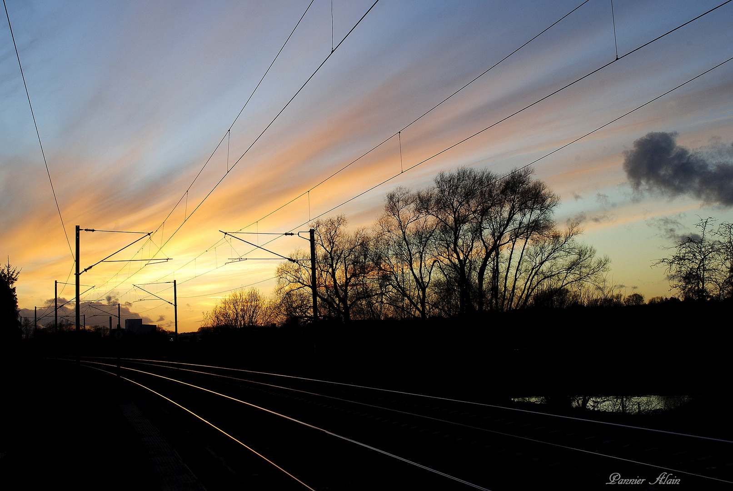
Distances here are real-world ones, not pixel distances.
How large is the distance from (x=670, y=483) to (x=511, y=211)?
36725 millimetres

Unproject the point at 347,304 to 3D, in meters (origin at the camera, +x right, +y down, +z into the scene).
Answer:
(-2.03, 6.43, 53.31)

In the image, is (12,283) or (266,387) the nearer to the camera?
(266,387)

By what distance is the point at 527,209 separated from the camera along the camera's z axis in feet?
137

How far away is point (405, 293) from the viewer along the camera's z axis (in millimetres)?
49062

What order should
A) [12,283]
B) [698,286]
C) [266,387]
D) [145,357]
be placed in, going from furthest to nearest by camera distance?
[145,357], [12,283], [698,286], [266,387]

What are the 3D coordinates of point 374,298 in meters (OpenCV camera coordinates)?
(0.82, 5.58, 51.88)

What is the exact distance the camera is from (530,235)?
41.7m

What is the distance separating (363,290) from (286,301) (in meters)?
9.09

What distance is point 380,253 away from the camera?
2003 inches

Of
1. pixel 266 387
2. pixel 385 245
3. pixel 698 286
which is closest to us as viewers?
pixel 266 387

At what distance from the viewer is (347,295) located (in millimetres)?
53594

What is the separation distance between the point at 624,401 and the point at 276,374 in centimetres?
1932

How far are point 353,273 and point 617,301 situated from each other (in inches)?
1046

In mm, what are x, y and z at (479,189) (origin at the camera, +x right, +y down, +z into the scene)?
(9966, -4903, 43000)

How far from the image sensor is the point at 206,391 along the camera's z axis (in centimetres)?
2364

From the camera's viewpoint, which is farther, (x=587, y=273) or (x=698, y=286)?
(x=587, y=273)

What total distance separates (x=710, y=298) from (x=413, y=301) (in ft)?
82.9

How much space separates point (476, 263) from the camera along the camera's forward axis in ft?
141

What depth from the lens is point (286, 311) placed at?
5444 centimetres

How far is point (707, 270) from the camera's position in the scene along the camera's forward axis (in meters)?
28.8

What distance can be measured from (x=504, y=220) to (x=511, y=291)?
622cm

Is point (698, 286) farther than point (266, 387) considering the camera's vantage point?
Yes
